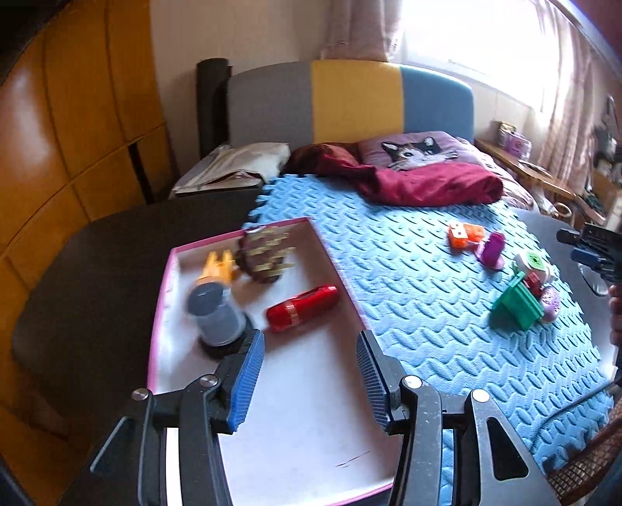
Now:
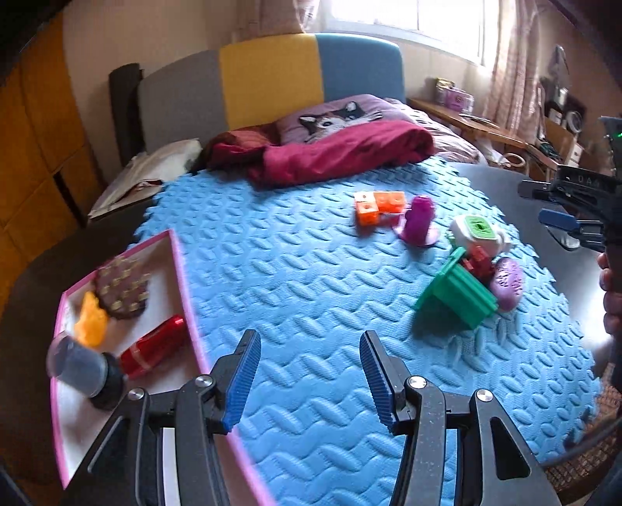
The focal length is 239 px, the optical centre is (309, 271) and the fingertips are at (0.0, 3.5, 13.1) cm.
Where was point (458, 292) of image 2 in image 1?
[520, 299]
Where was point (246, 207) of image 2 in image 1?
[362, 215]
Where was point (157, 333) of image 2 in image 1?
[311, 296]
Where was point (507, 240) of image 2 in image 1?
[552, 274]
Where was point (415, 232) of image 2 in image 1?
[489, 258]
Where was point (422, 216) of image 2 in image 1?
[497, 247]
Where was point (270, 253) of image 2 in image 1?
[391, 254]
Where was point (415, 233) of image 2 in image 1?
[489, 259]
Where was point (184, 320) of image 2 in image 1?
[342, 289]
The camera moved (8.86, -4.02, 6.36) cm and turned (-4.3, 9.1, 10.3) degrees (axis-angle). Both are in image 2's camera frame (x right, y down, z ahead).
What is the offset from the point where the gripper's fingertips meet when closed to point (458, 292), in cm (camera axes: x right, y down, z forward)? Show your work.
Match in image 1: (520, 299)
Lens distortion: too large to triangulate
Estimated depth ≈ 16.3 cm
Right of the camera ≈ 11.9 cm
Down from the camera ≈ 1.6 cm
Offset = (right, down, depth) - fingertips = (11.9, 1.6, 16.3) - (0.0, 3.5, 13.1) = (11.9, -1.9, 3.2) cm
Between the fingers? no
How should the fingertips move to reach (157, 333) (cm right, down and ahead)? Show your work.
Match in image 1: (311, 296)
Lens distortion: too large to triangulate
Estimated depth ≈ 15.4 cm
Right of the camera ≈ -11.8 cm
Down from the camera ≈ 4.8 cm
Offset = (right, down, depth) - fingertips = (-11.8, 4.8, 15.4) - (0.0, 3.5, 13.1) = (-11.8, 1.3, 2.3) cm
Between the fingers? no
